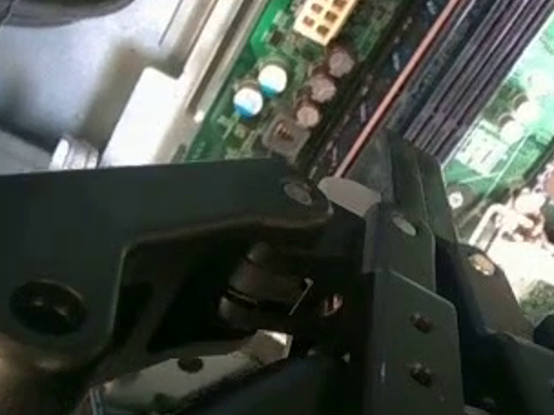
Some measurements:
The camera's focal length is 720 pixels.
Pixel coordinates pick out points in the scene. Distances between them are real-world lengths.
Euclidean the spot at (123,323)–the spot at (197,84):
139 millimeters
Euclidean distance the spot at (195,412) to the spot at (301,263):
38 millimeters
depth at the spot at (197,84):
222 millimeters
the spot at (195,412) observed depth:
76 millimeters
